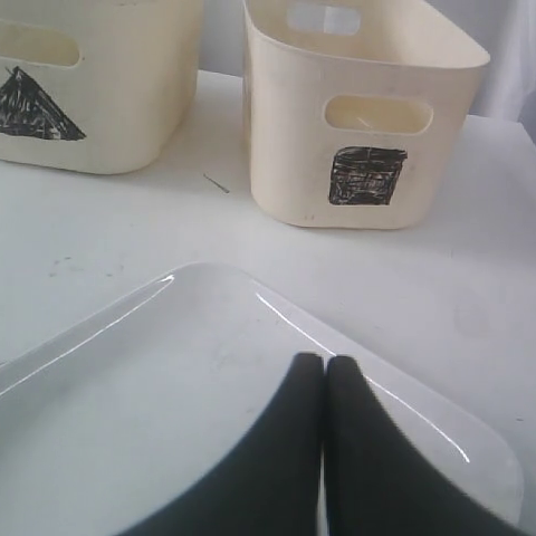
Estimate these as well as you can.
How close are the fingertips to the large white squarish plate @ (170,370), distance-wise?
=> I'd put it at 20.1 cm.
